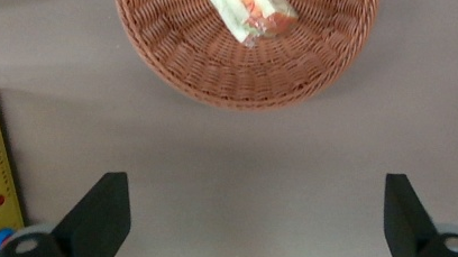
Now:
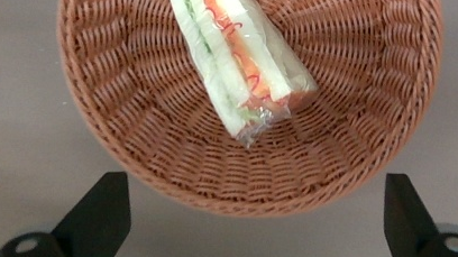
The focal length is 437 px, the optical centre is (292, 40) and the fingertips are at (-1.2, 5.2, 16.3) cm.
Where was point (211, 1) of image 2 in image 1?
out of view
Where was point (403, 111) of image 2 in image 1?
[357, 26]
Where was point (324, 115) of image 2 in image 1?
[306, 37]
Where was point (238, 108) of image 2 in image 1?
[243, 24]
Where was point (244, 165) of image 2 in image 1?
[251, 78]
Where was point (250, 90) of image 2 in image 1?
[249, 12]
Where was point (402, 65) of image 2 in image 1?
out of view
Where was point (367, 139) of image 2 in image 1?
[335, 49]
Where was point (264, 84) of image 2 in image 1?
[258, 8]
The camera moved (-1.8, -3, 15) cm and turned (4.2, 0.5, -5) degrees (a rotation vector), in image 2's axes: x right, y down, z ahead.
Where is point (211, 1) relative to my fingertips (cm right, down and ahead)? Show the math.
In image 1: out of view, so can't triangulate
Estimated depth ~ 30.4 cm
Right of the camera = (x - centre x) * depth / focal length = (211 - 292) * 30.4 / 437 = -5.6 cm
Down from the camera = (y - centre y) * depth / focal length = (1 - 40) * 30.4 / 437 = -2.7 cm
From the fingertips = (right, down, depth) - fingertips = (-5.6, -2.7, 30.4) - (-1.2, 5.2, 16.3) = (-4.4, -7.9, 14.1) cm
Between the fingers? no
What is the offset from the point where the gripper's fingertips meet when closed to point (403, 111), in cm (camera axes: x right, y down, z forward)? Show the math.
In image 1: (357, 26)
Lens distortion: small
Corrected for the turn = (357, 26) rotated by (-4.2, -0.5, 5) degrees = (353, 64)
Shift in x = 353 - 403 = -50 px
Pixels from centre = 353 - 292 = 61 px
Depth = (focal length * move right - pixels from centre * move ahead) / shift = (437 * (-1.8) - 61 * 15) / (-50) = (-786.6 - 915) / (-50) = -1701.6 / (-50) = 34.0 cm
Right of the camera = (x - centre x) * depth / focal length = (403 - 292) * 34.0 / 437 = 8.6 cm
Down from the camera = (y - centre y) * depth / focal length = (111 - 40) * 34.0 / 437 = 5.5 cm
From the fingertips = (right, down, depth) - fingertips = (8.6, 5.5, 34.0) - (-1.2, 5.2, 16.3) = (9.8, 0.3, 17.7) cm
Between the fingers? no
